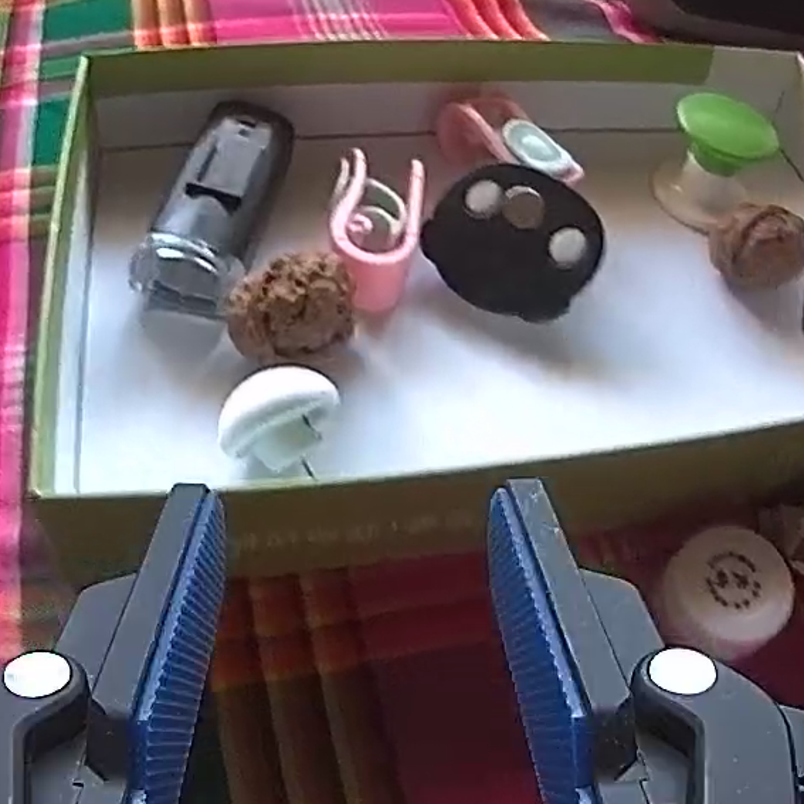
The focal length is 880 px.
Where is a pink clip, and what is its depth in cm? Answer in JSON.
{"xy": [372, 224], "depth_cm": 22.5}
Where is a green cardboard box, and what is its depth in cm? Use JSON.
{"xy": [672, 392], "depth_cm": 20.8}
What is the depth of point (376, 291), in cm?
21.4
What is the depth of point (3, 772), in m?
0.062
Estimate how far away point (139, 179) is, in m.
0.249
